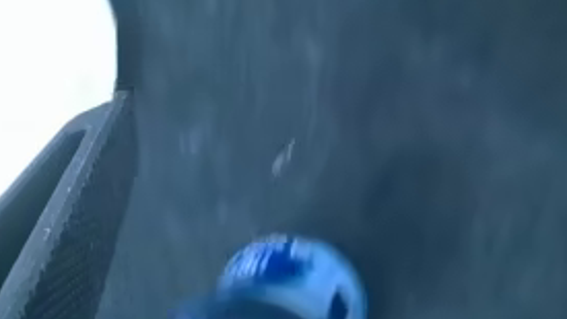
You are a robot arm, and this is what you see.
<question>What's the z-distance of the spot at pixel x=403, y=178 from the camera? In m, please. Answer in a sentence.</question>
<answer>Relative to the camera, the spot at pixel x=403, y=178 sits at a depth of 0.208 metres.</answer>
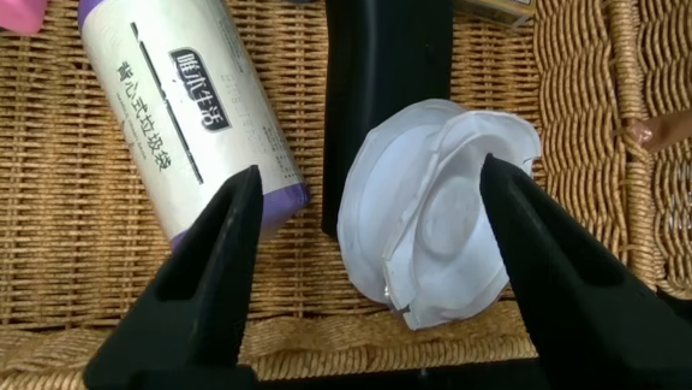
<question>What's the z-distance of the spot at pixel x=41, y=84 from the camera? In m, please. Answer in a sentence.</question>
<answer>Relative to the camera, the spot at pixel x=41, y=84 sits at a depth of 0.193 metres.</answer>
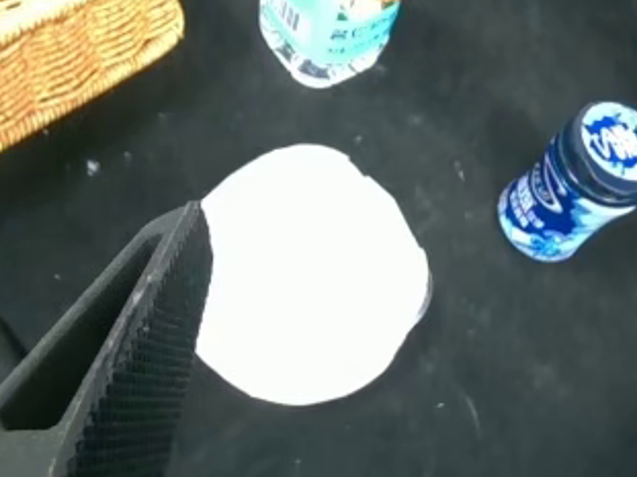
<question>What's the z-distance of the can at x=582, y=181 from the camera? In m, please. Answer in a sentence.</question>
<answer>Relative to the camera, the can at x=582, y=181 sits at a depth of 0.271 metres.</answer>
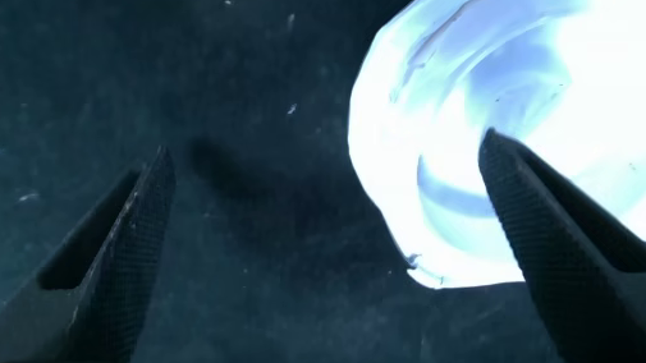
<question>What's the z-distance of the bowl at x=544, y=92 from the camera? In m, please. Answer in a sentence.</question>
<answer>Relative to the camera, the bowl at x=544, y=92 sits at a depth of 0.117 metres.</answer>
